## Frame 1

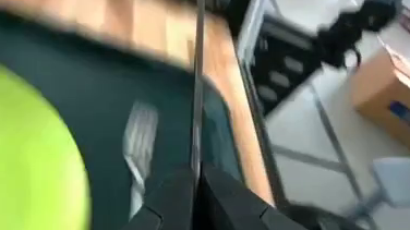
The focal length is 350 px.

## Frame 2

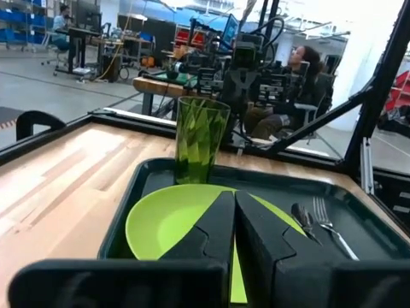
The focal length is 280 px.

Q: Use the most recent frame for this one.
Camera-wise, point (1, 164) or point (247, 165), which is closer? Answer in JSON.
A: {"estimate": "point (1, 164)"}
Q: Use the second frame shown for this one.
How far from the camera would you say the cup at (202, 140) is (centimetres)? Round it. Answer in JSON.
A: {"estimate_cm": 45}
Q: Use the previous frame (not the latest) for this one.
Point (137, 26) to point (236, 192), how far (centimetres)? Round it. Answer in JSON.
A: {"estimate_cm": 45}
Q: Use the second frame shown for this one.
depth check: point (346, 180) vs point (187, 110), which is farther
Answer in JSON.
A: {"estimate": "point (346, 180)"}
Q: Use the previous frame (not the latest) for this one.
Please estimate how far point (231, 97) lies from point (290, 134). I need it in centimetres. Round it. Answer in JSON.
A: {"estimate_cm": 153}
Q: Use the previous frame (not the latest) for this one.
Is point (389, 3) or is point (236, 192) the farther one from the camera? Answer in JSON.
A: {"estimate": "point (389, 3)"}
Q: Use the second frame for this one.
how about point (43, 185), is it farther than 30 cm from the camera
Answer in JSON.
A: {"estimate": true}
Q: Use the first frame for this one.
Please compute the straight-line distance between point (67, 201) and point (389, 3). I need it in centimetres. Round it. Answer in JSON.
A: {"estimate_cm": 64}
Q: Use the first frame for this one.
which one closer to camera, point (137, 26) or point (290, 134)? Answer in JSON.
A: {"estimate": "point (137, 26)"}
